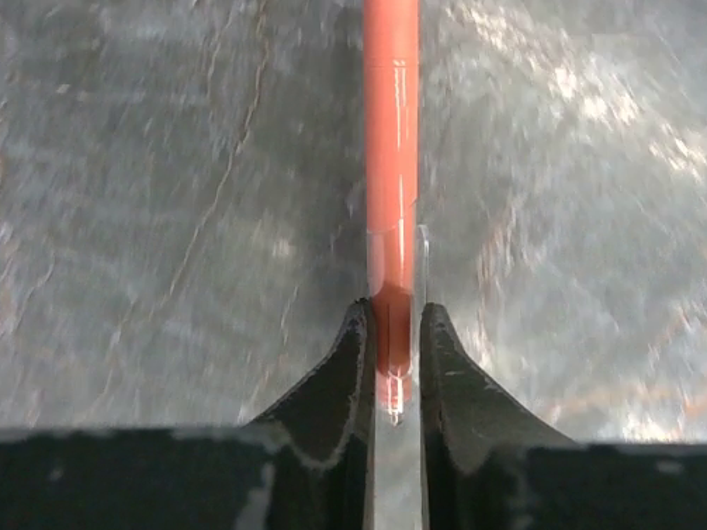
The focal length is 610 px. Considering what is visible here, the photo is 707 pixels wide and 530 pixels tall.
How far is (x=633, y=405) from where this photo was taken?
175 mm

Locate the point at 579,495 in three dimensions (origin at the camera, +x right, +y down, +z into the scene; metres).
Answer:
(0.012, 0.012, 0.032)

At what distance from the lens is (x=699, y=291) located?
0.16 meters

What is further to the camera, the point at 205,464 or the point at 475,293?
the point at 475,293

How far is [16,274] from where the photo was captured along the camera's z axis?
0.17 m

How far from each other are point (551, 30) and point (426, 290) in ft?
0.24

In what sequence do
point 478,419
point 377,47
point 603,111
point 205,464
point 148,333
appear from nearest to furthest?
point 205,464
point 478,419
point 377,47
point 603,111
point 148,333

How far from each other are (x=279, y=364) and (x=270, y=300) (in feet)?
0.06

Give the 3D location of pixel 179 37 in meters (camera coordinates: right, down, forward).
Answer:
(-0.041, -0.054, 0.145)

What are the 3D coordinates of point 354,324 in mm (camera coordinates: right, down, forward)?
(1, 12, 128)

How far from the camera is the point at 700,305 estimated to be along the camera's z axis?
0.16 meters

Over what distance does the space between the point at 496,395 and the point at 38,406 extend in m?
0.14

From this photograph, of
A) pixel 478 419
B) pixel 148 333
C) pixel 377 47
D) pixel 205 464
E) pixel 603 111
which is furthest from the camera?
pixel 148 333

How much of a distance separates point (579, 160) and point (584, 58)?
0.03 meters

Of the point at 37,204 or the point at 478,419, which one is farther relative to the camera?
the point at 37,204

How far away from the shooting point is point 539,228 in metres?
0.16

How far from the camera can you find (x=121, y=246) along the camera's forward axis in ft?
0.53

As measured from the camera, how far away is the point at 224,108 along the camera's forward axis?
15.0 centimetres

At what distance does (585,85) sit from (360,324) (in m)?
0.08

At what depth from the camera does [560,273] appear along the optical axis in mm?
162

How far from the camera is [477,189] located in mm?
155

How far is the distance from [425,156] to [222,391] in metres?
0.09
